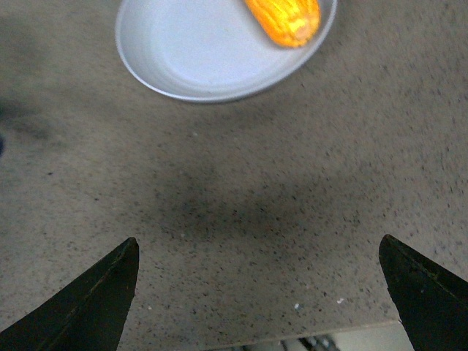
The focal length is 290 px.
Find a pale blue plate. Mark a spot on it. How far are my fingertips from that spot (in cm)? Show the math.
Where the fingertips would meet: pixel (257, 244), depth: about 10.0 cm
Pale blue plate: pixel (212, 50), depth: about 30.0 cm
Ahead = object depth - fingertip depth = 30.0 - 10.0 = 20.0 cm
Right of the fingertips: about -3.0 cm
Down from the fingertips: about -15.5 cm
Distance = sqrt(ahead^2 + right^2 + down^2) = sqrt(20.0^2 + (-3.0)^2 + (-15.5)^2) = 25.5 cm
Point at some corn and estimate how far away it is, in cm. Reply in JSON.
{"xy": [285, 16], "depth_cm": 24.8}
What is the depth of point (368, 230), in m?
0.222
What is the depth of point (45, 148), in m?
0.307
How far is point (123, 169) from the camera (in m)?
0.280
